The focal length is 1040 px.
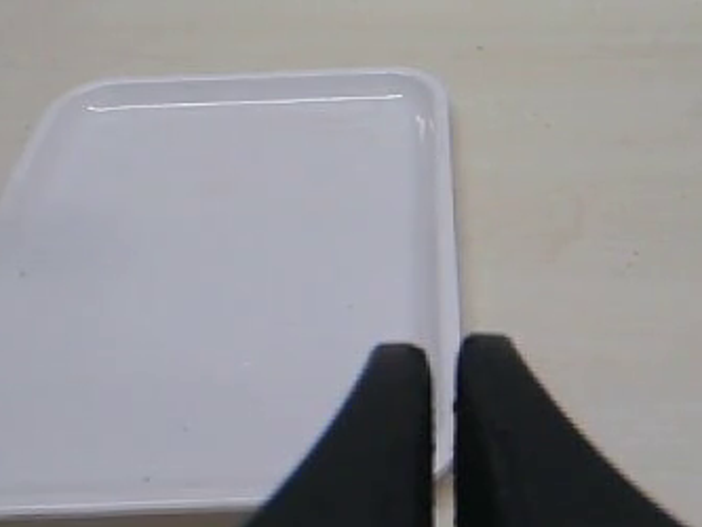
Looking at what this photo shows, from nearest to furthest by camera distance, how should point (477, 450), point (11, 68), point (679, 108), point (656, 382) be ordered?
point (477, 450) → point (656, 382) → point (679, 108) → point (11, 68)

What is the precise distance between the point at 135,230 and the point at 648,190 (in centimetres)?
22.8

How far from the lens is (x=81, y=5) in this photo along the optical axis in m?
0.644

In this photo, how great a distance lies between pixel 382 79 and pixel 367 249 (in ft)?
0.421

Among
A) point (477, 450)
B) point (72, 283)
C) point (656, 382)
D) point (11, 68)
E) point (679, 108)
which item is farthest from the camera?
point (11, 68)

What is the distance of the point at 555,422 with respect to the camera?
3.72 inches

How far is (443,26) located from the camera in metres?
0.595

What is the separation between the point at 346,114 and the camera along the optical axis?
1.717ft

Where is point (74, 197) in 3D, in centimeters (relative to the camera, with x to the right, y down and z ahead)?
(-12.6, -3.1, 48.3)

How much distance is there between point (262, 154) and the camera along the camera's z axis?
50.0 cm

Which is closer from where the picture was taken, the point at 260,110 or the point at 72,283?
the point at 72,283

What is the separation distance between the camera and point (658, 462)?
347 millimetres

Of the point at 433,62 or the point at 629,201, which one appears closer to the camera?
the point at 629,201

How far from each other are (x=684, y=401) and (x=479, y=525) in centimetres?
29.1

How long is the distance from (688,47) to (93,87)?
32.1cm

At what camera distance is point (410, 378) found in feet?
0.345

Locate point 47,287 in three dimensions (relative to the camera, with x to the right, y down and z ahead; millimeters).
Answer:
(-124, 9, 435)

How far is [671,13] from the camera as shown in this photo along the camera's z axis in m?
0.591

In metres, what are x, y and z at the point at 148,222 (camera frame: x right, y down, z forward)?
(-0.089, -0.018, 0.464)

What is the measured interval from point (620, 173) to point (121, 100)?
10.14 inches

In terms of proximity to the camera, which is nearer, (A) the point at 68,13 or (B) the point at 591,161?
(B) the point at 591,161

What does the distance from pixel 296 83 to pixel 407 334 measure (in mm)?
189

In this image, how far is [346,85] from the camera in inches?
21.00
